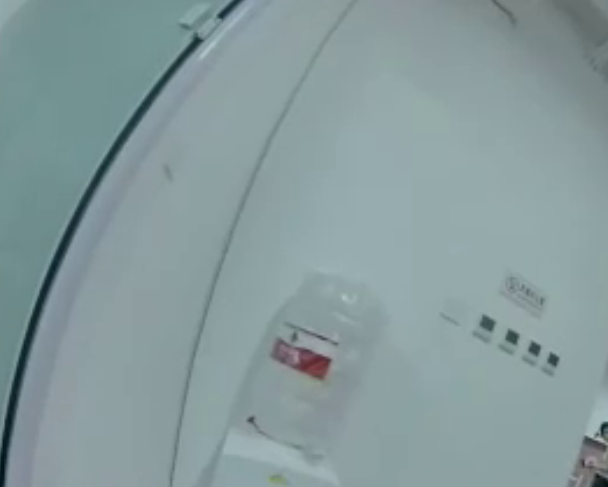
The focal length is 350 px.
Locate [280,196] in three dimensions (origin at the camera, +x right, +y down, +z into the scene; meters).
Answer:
(-0.070, -0.138, 1.139)

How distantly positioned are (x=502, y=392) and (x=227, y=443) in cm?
97.9

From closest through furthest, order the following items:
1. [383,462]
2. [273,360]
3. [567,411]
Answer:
1. [273,360]
2. [383,462]
3. [567,411]

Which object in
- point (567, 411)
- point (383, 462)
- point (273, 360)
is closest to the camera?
point (273, 360)

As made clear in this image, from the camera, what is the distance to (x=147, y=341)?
99.1 cm

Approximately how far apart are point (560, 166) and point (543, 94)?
0.378 meters

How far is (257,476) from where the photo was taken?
0.700 metres

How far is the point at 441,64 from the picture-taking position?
4.492 ft

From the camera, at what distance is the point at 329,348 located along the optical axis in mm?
819

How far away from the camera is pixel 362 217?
3.804 ft

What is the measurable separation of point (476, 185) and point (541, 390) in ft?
2.889

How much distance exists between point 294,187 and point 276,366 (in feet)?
1.813

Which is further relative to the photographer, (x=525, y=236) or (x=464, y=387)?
(x=525, y=236)

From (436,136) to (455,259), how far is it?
469 mm

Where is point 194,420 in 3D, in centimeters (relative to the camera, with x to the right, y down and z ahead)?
(-33.5, 46.6, 95.1)

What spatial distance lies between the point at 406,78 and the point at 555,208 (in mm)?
820

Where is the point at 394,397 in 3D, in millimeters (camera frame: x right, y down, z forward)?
(271, 487, 1037)

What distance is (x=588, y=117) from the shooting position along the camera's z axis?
1489 millimetres

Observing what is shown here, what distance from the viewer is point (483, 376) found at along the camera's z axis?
3.575 feet

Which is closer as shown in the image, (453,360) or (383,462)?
(383,462)

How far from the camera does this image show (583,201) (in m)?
1.348

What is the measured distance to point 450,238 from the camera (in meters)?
1.195

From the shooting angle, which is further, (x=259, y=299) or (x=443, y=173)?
(x=443, y=173)
